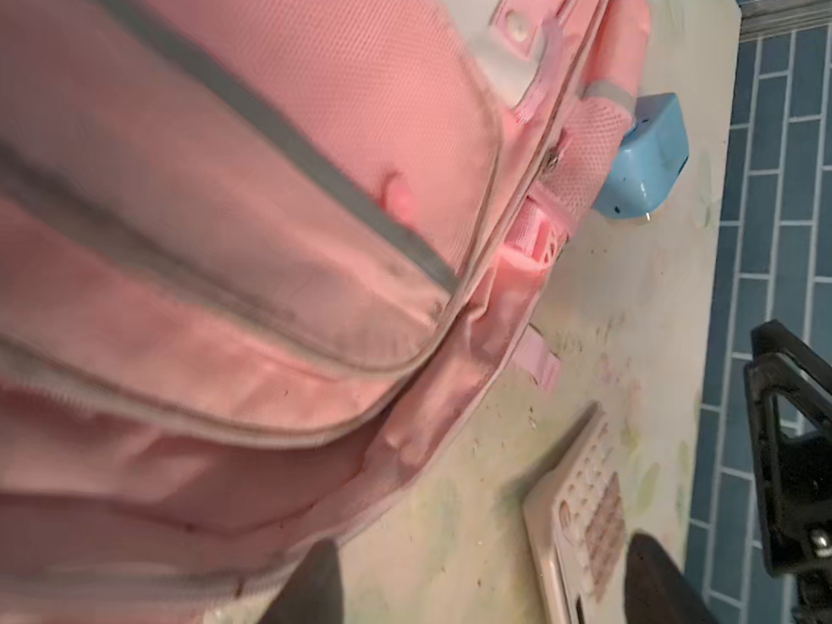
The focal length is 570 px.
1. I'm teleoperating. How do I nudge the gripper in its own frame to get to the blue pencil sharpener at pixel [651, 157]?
Measured from the fingertips in the gripper's frame, the blue pencil sharpener at pixel [651, 157] lies 4.9 in right, 1.9 in down and 12.3 in forward.
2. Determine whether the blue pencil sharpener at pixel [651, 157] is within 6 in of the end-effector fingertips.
no
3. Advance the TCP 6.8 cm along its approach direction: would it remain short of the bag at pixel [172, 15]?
yes
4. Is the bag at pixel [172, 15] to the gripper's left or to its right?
Relative to the end effector, the bag at pixel [172, 15] falls on the left.
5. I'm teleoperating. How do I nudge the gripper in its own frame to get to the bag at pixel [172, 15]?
The hand-frame displacement from the fingertips to the bag at pixel [172, 15] is 3.1 in left, 2.7 in up and 3.7 in forward.
